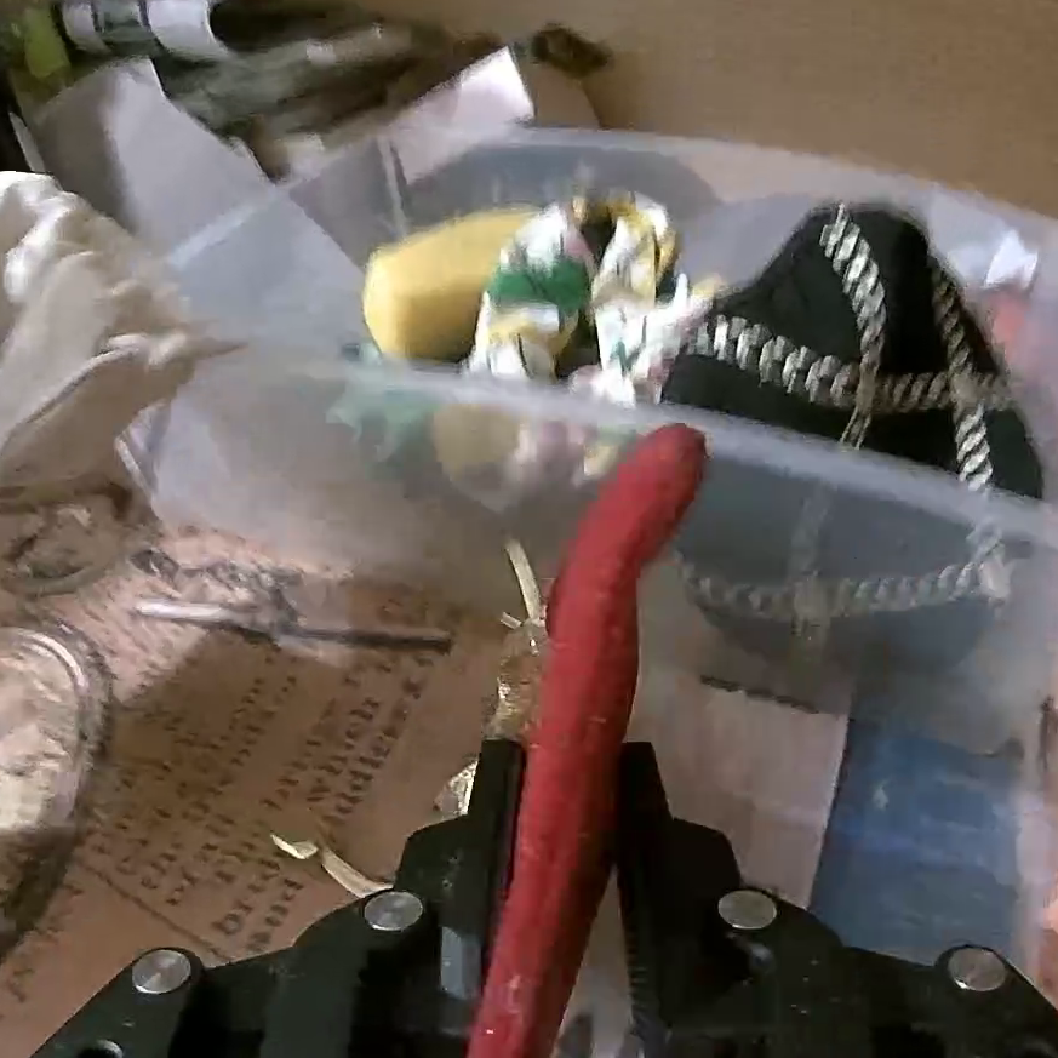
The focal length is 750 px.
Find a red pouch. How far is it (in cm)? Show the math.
Pixel: (592, 681)
Edges: (516, 789), (617, 812)
Size in the image = sqrt((617 - 516)^2 + (812 - 789)^2) = 104 px
Physical size: about 1.2 cm
Distance from the camera = focal length * physical size / size in the image = 750 * 1.2 / 104 = 8.7 cm
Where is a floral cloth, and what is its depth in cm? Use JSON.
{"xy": [579, 293], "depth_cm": 19.0}
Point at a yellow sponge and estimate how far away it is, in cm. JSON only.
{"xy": [434, 281], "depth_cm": 19.3}
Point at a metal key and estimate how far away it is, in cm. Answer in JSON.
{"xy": [301, 627], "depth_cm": 18.9}
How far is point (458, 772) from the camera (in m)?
0.155
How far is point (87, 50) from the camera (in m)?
0.242
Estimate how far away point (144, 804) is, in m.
0.154
